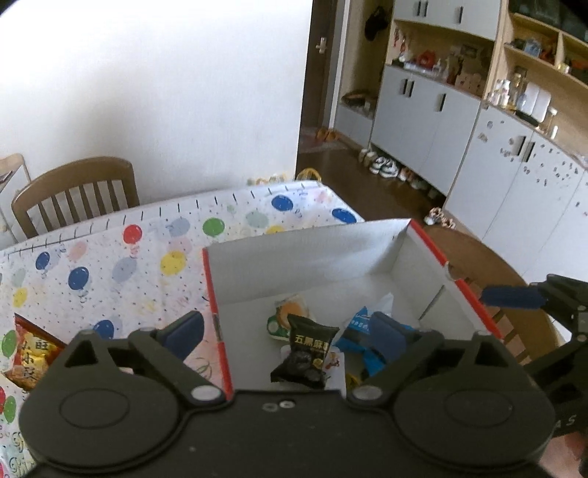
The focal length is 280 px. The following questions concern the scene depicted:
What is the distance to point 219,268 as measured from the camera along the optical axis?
1.013ft

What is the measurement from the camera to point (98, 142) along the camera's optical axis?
0.846 meters

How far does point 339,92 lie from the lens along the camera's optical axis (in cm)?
256.5

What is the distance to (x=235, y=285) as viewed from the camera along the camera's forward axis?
1.101 feet

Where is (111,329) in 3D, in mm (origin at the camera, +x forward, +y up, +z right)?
(305, -107, -241)

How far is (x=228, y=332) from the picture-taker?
32.5cm

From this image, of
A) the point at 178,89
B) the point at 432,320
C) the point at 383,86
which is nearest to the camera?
the point at 432,320

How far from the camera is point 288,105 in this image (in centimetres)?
111.1

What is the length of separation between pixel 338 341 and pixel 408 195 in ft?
6.860

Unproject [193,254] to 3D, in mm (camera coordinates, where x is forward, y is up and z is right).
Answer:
(418, -6, -151)

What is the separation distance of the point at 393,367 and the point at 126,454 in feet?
0.231

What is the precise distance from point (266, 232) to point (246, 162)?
869mm

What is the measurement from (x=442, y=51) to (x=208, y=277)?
255.6cm

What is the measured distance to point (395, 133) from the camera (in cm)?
207.3

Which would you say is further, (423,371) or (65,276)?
(65,276)

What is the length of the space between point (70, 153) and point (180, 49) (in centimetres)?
60.5

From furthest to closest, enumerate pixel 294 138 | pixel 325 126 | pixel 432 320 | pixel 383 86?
pixel 325 126 → pixel 383 86 → pixel 294 138 → pixel 432 320

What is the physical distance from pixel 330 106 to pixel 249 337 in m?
2.932

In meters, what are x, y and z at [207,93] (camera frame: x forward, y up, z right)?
(0.932, 0.627, -0.326)

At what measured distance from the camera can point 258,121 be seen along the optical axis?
111.6 cm

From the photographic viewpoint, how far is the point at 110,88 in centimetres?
73.0

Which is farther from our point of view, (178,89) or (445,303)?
(178,89)

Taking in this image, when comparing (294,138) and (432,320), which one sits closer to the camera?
(432,320)
